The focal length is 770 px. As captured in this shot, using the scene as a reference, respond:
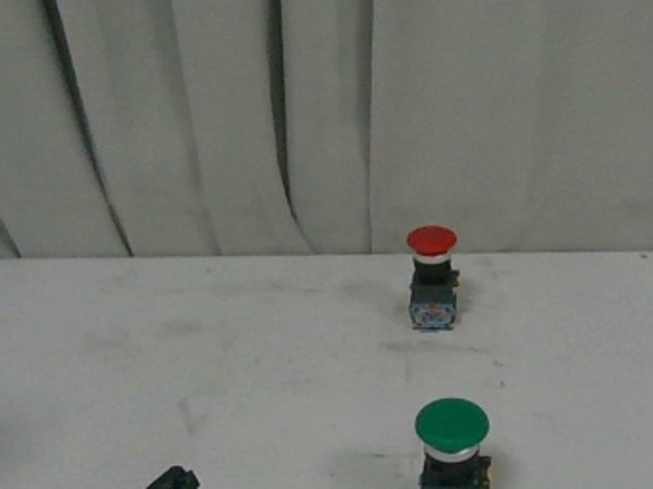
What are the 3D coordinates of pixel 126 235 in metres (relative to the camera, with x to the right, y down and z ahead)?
(-0.184, -0.007, 0.742)

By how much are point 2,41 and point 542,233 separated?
0.472 metres

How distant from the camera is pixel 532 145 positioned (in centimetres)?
63.3

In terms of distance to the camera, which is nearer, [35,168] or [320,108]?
[320,108]

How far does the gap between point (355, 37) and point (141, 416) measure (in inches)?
12.77

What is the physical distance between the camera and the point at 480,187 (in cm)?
66.2

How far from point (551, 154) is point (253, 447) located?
1.128ft

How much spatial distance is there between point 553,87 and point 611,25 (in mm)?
63

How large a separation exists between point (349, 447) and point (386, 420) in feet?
0.113

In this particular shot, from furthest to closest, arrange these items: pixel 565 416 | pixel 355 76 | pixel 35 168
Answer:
1. pixel 35 168
2. pixel 355 76
3. pixel 565 416

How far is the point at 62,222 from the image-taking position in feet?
2.416

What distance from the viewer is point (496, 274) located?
2.198ft

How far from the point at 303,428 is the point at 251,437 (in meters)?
0.034

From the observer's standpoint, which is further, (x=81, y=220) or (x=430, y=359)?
(x=81, y=220)

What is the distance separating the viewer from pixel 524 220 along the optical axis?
2.221ft

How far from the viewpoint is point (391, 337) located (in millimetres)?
598

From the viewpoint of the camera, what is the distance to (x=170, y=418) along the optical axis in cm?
53.5

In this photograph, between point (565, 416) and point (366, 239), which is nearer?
point (565, 416)

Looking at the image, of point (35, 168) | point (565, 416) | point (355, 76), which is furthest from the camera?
point (35, 168)

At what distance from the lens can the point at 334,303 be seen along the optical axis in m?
0.650

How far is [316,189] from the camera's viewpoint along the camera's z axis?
0.684 m

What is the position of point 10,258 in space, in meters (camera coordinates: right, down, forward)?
(-0.301, 0.015, 0.776)

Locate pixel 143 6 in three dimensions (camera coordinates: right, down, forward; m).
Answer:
(-0.137, -0.180, 0.615)
